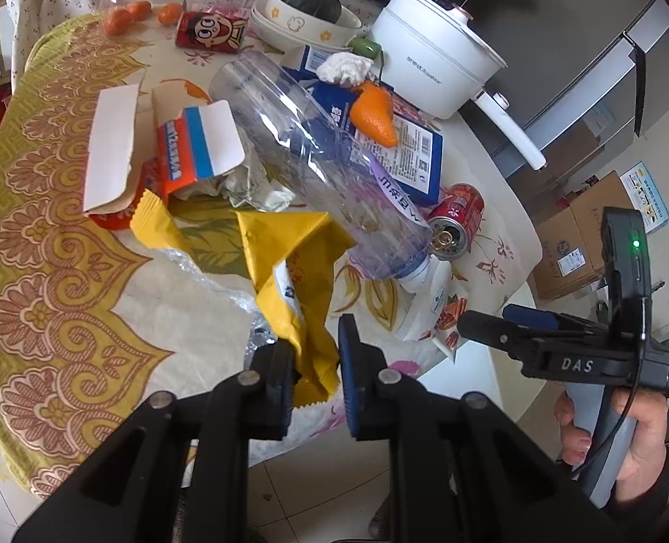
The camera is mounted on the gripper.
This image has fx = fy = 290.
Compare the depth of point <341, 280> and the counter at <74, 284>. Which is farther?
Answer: point <341, 280>
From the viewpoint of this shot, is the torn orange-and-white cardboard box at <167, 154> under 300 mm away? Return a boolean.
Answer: true
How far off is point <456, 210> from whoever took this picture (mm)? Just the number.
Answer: 247
